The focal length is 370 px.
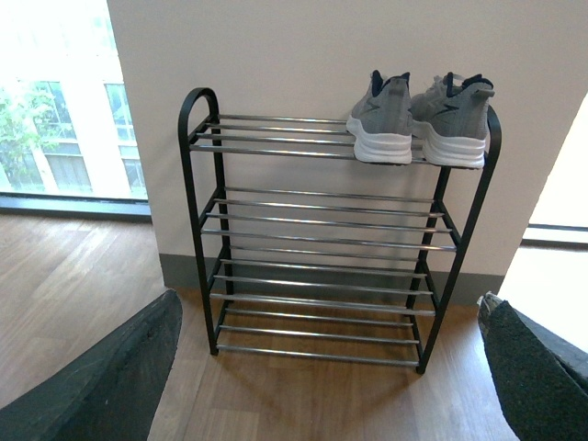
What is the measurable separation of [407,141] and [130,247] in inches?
37.46

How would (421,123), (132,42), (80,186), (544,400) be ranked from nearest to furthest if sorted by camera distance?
(544,400) → (421,123) → (132,42) → (80,186)

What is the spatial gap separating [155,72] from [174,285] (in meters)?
0.57

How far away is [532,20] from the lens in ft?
1.98

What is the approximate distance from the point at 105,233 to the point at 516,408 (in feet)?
4.33

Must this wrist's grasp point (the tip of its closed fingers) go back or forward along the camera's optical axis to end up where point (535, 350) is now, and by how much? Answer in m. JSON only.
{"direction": "back", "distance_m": 0.024}

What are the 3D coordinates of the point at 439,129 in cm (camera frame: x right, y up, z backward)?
(20.1, 13.3, -50.4)

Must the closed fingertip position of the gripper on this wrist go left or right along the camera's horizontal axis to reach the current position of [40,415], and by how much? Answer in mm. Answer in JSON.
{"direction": "left", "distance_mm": 49}

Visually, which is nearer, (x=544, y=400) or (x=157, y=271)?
(x=544, y=400)

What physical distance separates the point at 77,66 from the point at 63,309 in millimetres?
739

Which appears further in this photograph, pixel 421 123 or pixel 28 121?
pixel 28 121

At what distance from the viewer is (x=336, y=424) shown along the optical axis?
0.70m

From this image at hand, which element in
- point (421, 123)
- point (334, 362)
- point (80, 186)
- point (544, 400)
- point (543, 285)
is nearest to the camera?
point (544, 400)

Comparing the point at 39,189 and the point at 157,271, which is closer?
the point at 157,271

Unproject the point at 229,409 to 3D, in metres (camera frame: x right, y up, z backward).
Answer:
(-0.128, -0.367, -0.728)

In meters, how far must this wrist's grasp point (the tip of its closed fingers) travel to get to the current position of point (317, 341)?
0.80

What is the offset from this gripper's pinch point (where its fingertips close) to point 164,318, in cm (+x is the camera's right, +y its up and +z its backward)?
(-4.0, -0.1, 1.3)

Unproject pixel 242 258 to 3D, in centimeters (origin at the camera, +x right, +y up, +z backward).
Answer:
(-13.6, -8.7, -96.9)

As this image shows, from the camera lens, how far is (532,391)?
7.8 centimetres

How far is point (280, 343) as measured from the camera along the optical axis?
86.3 cm

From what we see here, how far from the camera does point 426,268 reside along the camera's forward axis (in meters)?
0.88

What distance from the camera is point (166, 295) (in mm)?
96

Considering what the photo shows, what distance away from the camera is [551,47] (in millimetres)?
624

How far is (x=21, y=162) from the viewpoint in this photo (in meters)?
1.33

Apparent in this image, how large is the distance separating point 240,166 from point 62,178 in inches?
36.32

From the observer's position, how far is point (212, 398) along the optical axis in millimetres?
749

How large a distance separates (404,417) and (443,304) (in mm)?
237
